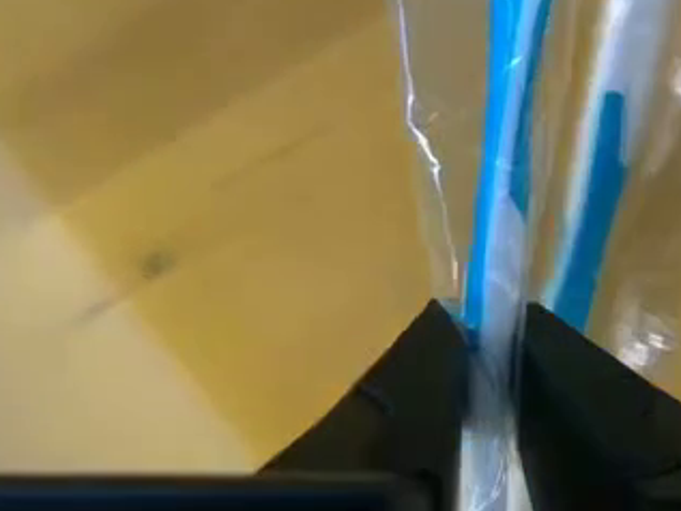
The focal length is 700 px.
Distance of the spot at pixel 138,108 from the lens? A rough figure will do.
I'd say 0.12 m.
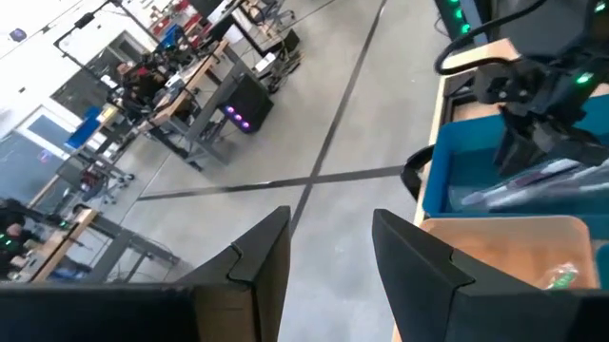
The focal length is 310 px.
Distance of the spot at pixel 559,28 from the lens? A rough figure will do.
I'd say 0.25 m.
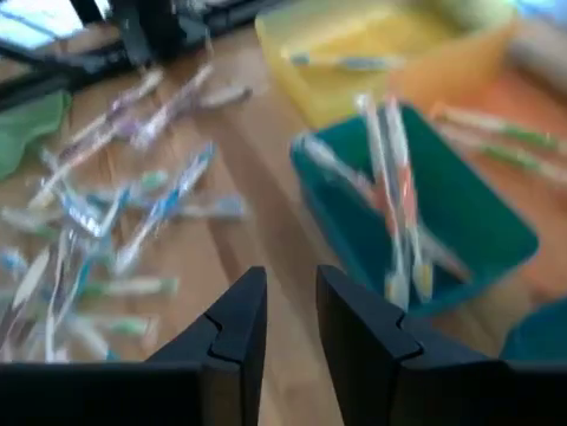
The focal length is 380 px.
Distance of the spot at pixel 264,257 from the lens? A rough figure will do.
I'd say 0.37 m.
